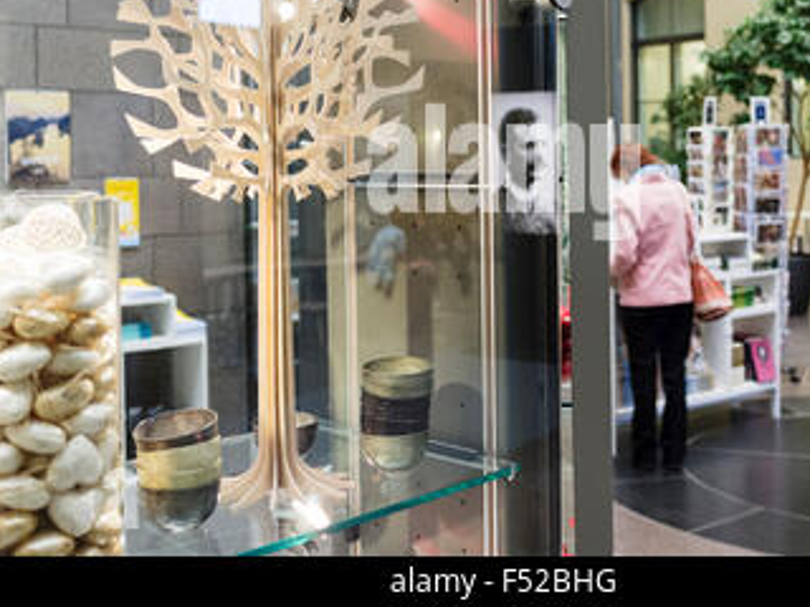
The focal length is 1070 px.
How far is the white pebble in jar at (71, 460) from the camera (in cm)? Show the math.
Endpoints: (47, 468), (103, 468)
True size: about 3.4 cm
Size in the image = 103 - 47 = 56 px
Depth = focal length * true size / size in the image = 1070 * 3.4 / 56 = 65.0 cm
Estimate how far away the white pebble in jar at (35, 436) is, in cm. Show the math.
Endpoints: (4, 431), (66, 444)
True size: about 3.8 cm
Size in the image = sqrt((66 - 4)^2 + (444 - 431)^2) = 63 px
Depth = focal length * true size / size in the image = 1070 * 3.8 / 63 = 64.5 cm
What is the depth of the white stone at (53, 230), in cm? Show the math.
Endpoints: (21, 231), (85, 231)
True size: about 4.0 cm
Size in the image = 85 - 21 = 64 px
Depth = focal length * true size / size in the image = 1070 * 4.0 / 64 = 66.9 cm
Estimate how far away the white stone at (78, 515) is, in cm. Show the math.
Endpoints: (47, 511), (99, 511)
True size: about 3.2 cm
Size in the image = 99 - 47 = 52 px
Depth = focal length * true size / size in the image = 1070 * 3.2 / 52 = 65.8 cm
